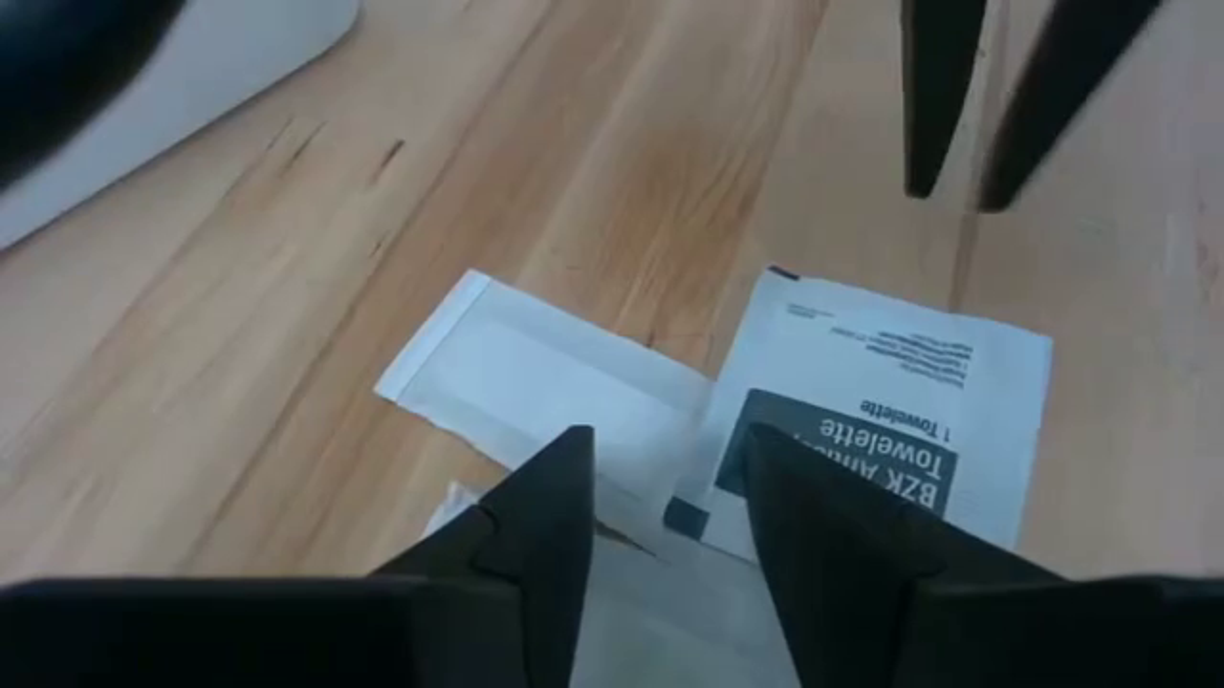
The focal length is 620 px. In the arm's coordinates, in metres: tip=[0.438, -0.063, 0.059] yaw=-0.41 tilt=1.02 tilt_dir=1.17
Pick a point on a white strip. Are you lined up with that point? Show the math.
White strip: at (444, 318)
Spot straight below the gripper: (672, 472)
Gap right in the image ≈ -0.048 m
Gap up in the image ≈ 0.037 m
Image right, in the arm's axes = (cos(yaw), sin(yaw)) = (cos(-0.41), sin(-0.41)) = (0.917, -0.399)
Image up, in the arm's axes = (-sin(yaw), cos(yaw)) = (0.399, 0.917)
Move = gap right * image right + gap up * image up = -0.048 * (0.917, -0.399) + 0.037 * (0.399, 0.917) = (-0.029, 0.053) m
New position = tip + move = (0.438, -0.063) + (-0.029, 0.053) = (0.409, -0.010) m
Length of the move = sqrt((-0.029)^2 + 0.053^2) = 0.060 m
Lined up (within 0.02 m)? 0.060 >= 0.02, so no
